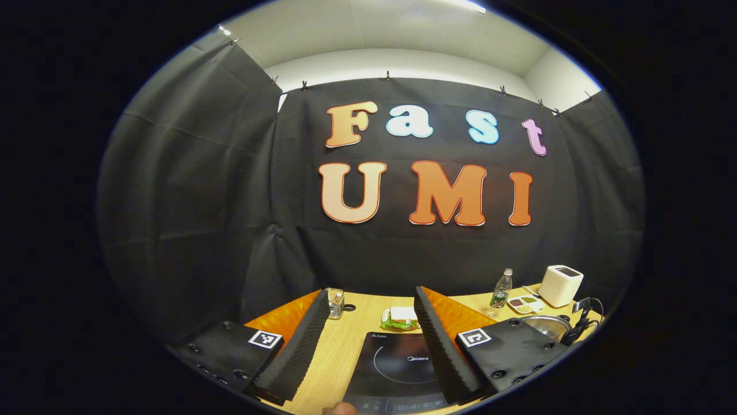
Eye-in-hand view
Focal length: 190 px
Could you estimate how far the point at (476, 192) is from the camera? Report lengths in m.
About 0.705 m
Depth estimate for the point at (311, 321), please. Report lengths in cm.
About 9.0 cm
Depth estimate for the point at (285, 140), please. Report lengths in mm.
About 858 mm
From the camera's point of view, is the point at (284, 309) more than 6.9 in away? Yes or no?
No
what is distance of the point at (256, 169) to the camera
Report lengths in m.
About 0.715 m
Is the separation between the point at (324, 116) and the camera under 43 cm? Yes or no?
No
